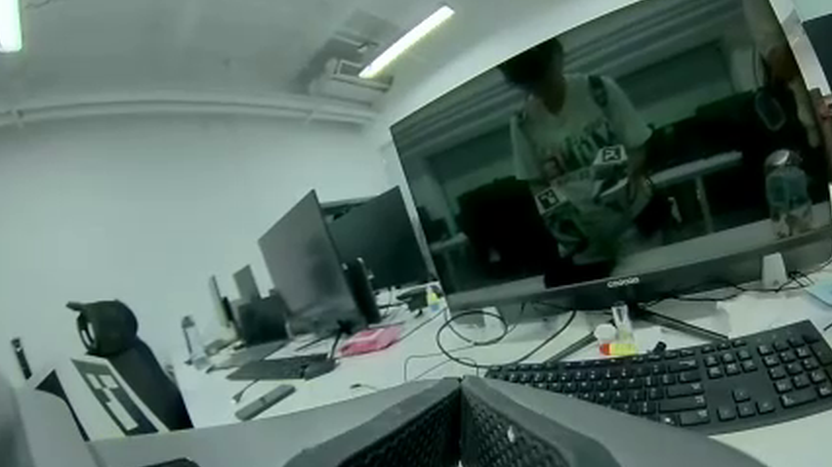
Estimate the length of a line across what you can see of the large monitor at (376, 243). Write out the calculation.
Real size ≈ 34.8 cm
Edge pixels: (364, 204), (391, 286)
Apparent size = √((391 - 364)² + (286 - 204)²) = 86 px
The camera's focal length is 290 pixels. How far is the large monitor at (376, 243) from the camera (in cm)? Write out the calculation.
Depth = focal length × real size / apparent size = 290 × 34.8 / 86 = 117.3 cm
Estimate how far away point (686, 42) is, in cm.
26.7
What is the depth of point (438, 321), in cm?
82.9
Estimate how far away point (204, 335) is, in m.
2.03
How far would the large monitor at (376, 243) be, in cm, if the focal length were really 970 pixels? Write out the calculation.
Depth = focal length × real size / apparent size = 970 × 34.8 / 86 = 392.5 cm
